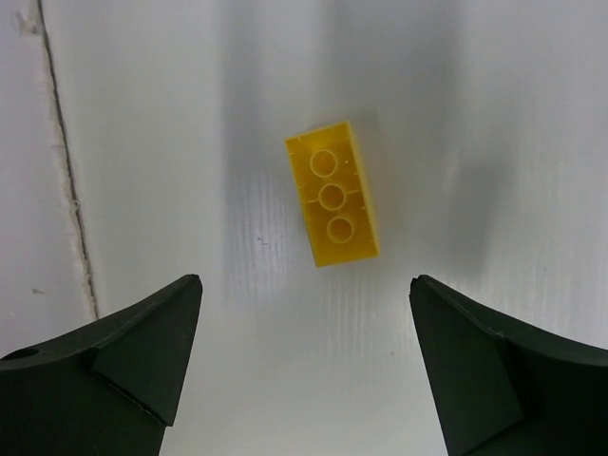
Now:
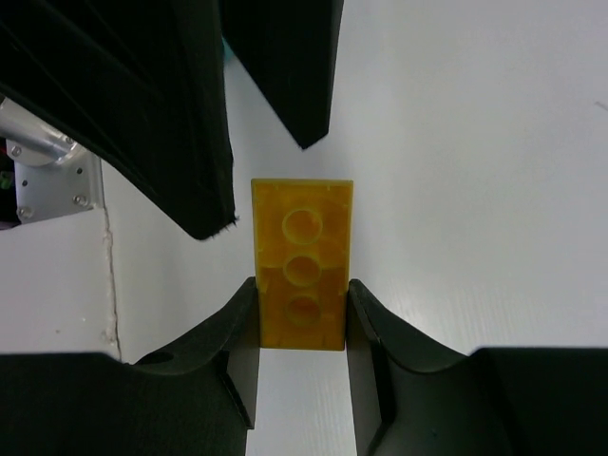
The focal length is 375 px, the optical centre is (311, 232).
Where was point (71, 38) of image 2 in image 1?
moved
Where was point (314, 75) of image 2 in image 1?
moved
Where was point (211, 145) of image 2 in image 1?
moved
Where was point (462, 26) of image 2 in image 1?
out of view
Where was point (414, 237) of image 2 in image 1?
out of view
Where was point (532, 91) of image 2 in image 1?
out of view
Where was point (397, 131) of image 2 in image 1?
out of view
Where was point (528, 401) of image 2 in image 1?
on the gripper
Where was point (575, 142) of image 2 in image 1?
out of view
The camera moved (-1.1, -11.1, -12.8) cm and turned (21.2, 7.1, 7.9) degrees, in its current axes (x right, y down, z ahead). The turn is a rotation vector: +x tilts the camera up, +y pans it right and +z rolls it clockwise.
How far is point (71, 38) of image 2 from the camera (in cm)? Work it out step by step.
Match in image 1: it moved, so can't triangulate
Depth by eye ≈ 7.0 cm
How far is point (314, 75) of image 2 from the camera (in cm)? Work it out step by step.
Match in image 1: it moved, so can't triangulate
Depth by eye ≈ 13.3 cm
